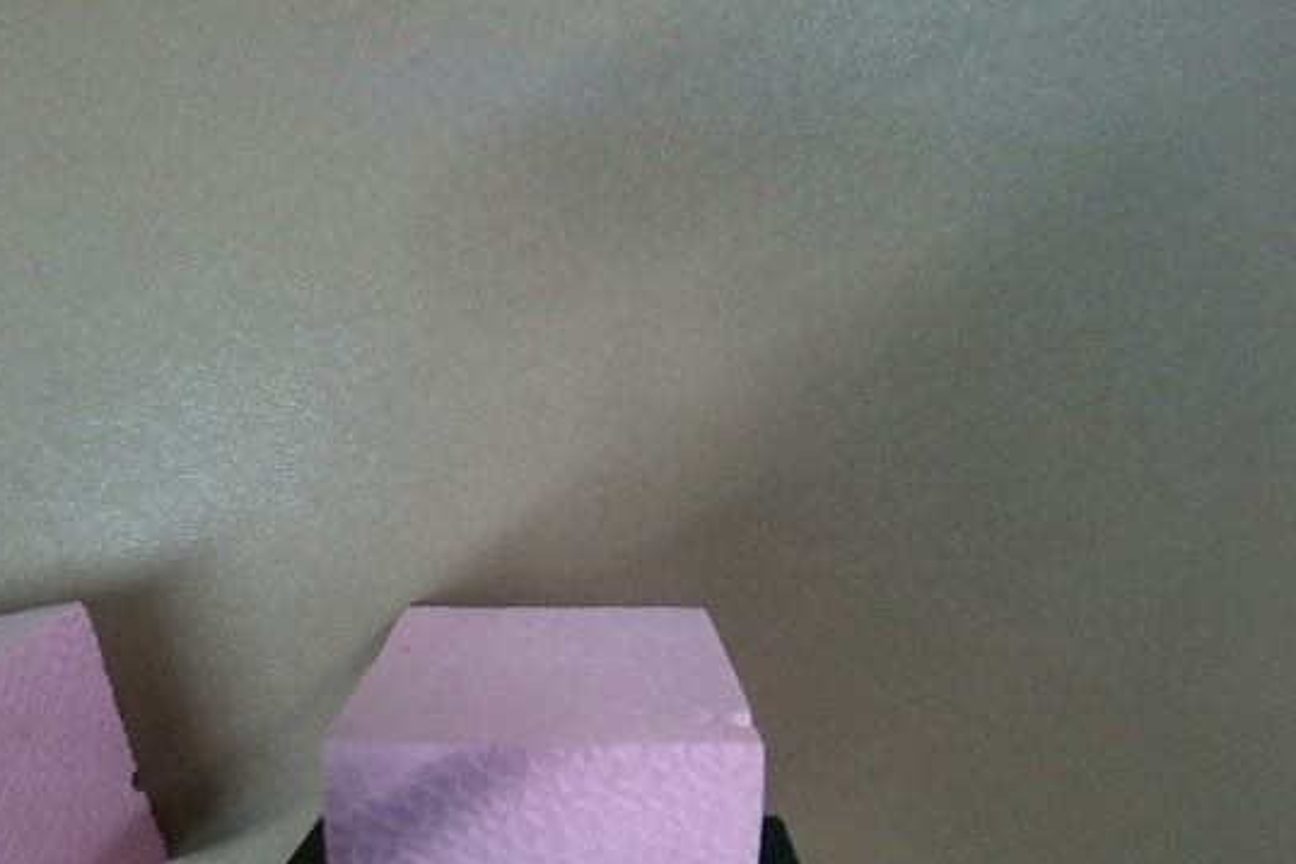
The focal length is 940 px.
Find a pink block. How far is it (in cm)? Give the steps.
Location: (546, 773)
Edges: (329, 854), (756, 854)
Size in the image = 756 - 329 = 427 px
Physical size ≈ 5.9 cm
Depth = focal length × physical size / size in the image = 940 × 5.9 / 427 = 13.0 cm
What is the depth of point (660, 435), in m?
0.181
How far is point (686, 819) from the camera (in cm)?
12.9
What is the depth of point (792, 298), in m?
0.176
